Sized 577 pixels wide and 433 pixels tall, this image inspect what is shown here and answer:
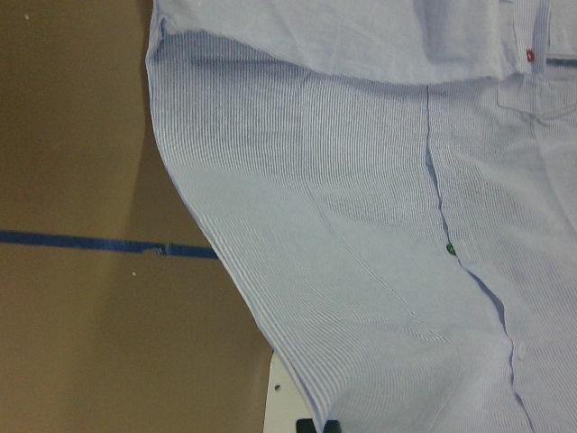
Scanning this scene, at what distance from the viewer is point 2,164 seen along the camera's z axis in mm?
325

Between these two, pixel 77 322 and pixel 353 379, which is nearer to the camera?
pixel 353 379

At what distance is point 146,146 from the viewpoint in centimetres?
35.4

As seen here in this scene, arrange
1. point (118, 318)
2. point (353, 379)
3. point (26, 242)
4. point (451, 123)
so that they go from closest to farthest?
point (353, 379), point (26, 242), point (118, 318), point (451, 123)

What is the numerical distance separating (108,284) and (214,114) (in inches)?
6.72

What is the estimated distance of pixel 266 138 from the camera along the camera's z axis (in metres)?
0.34

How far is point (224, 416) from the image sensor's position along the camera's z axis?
40.3cm

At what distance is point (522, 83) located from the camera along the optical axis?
42.0cm

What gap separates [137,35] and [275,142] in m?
0.14

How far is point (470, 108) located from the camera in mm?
403

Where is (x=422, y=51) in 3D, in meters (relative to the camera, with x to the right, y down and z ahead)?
(0.117, -0.146, 0.367)

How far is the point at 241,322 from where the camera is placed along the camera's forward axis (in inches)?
15.57

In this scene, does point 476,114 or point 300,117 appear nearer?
point 300,117

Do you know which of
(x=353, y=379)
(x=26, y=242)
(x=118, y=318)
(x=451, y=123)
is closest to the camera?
(x=353, y=379)

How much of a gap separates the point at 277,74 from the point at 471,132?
0.654 feet

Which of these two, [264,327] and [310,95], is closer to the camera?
[264,327]

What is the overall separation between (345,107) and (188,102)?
0.13 meters

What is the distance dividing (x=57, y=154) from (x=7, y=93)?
56 millimetres

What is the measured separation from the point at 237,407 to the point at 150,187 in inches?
8.85

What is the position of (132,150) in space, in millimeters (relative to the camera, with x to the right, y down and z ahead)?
(-131, -58, 351)

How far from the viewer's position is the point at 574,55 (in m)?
0.44

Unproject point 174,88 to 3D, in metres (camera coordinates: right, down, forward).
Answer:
(-0.092, -0.105, 0.338)

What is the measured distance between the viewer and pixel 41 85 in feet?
1.07
